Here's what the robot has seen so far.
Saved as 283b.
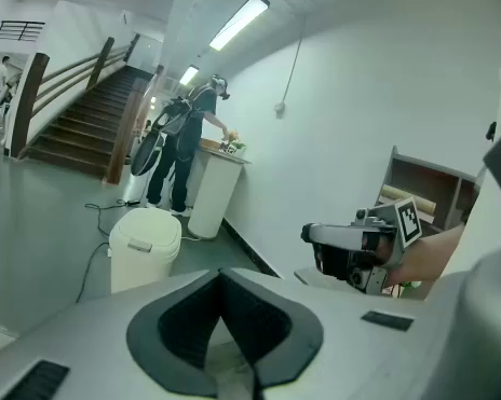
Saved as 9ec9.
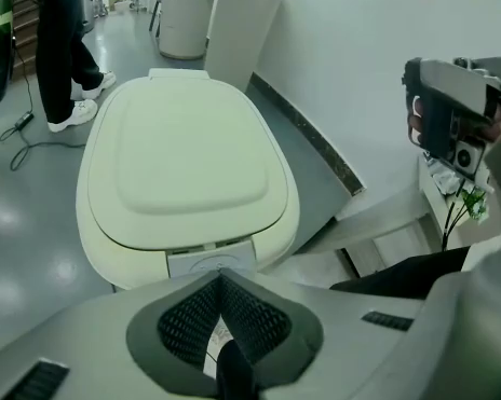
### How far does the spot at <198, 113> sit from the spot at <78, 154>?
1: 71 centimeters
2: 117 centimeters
1

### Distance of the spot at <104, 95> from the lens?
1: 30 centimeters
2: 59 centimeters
2

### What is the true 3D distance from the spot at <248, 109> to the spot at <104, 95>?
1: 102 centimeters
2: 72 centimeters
1

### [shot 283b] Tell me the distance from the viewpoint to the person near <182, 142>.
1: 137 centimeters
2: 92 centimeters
1

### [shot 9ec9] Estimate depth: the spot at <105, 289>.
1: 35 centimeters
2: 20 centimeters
1

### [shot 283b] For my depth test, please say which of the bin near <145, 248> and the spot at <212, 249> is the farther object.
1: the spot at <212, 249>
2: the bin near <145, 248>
1

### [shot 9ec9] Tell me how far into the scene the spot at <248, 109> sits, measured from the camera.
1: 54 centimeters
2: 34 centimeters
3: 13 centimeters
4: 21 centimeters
4

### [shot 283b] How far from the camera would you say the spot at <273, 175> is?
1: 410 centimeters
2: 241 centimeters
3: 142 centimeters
3

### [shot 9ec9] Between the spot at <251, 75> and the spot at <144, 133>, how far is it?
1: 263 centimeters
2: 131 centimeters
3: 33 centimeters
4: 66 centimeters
2

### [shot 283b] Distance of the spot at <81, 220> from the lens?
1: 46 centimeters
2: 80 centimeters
2

